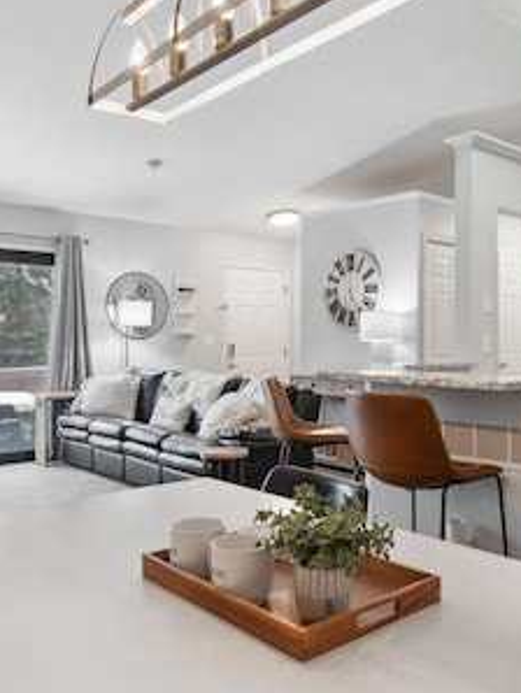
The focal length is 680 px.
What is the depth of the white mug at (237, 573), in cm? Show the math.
Edges: (244, 533), (244, 600)
Actual size ≈ 11.6 cm
Size in pixels = 600 − 533 = 67 px
Distance = focal length × actual size / size in pixels = 680 × 11.6 / 67 = 117.7 cm
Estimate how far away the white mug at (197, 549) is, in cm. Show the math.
Edges: (201, 516), (201, 576)
Actual size ≈ 11.5 cm
Size in pixels = 576 − 516 = 60 px
Distance = focal length × actual size / size in pixels = 680 × 11.5 / 60 = 130.3 cm
